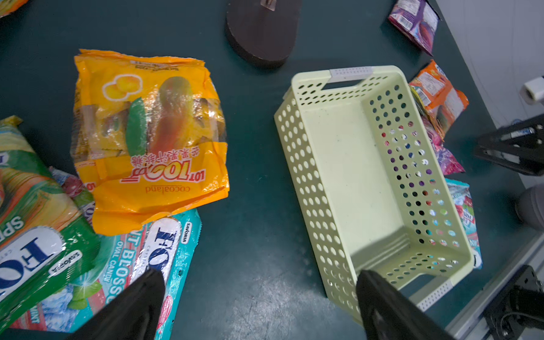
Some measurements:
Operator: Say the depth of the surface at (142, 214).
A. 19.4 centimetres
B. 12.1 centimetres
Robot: A
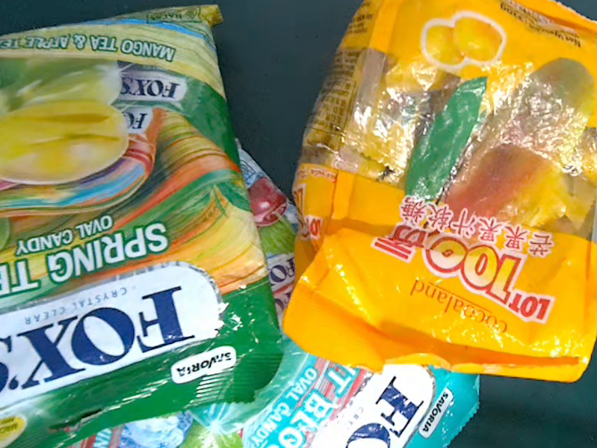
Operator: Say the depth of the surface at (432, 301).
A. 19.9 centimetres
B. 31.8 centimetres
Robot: A
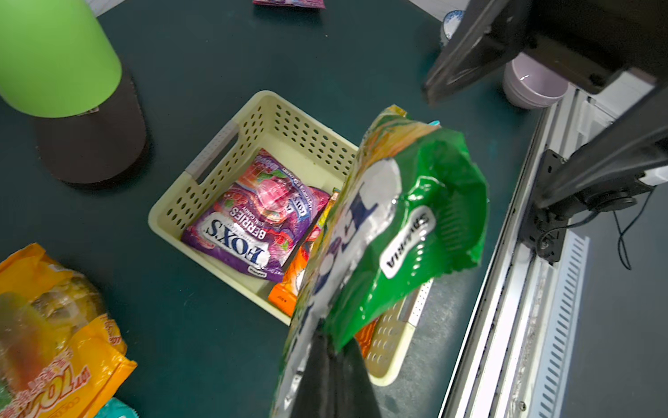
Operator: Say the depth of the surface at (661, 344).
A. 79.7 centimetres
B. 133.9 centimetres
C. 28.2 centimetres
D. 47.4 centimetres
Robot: D
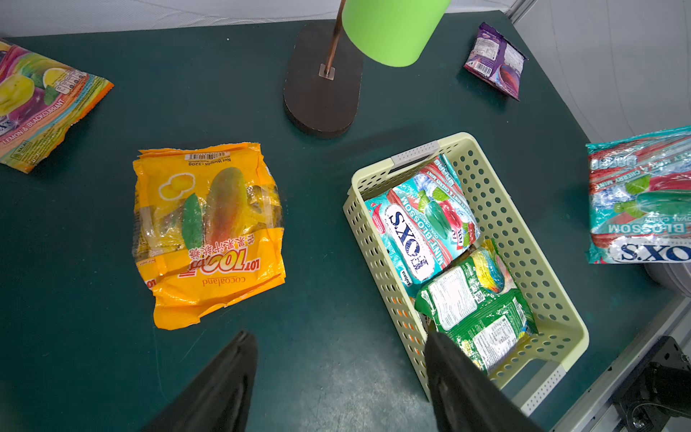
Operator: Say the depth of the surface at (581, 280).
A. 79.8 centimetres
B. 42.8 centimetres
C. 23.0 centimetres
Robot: B
